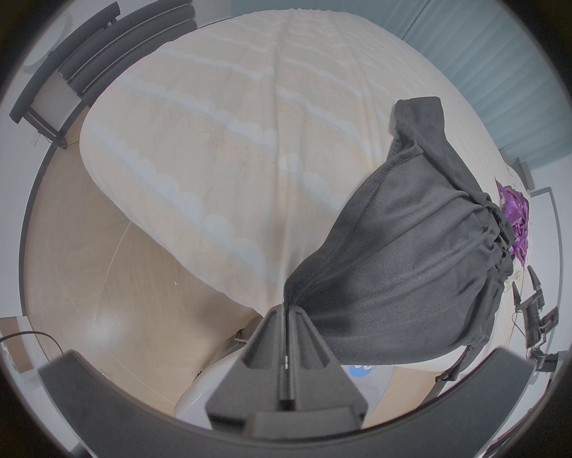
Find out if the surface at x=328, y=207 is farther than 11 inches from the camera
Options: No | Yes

No

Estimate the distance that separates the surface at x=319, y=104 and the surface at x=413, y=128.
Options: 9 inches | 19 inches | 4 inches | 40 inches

4 inches

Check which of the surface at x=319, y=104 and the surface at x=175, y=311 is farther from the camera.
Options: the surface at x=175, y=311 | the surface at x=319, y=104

the surface at x=175, y=311

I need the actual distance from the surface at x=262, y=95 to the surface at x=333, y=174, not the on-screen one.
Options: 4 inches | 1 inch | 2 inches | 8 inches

4 inches

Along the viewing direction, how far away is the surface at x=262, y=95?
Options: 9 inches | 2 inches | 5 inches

5 inches

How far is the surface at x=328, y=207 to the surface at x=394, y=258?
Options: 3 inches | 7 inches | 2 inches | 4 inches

3 inches

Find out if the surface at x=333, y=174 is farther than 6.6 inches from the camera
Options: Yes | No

No

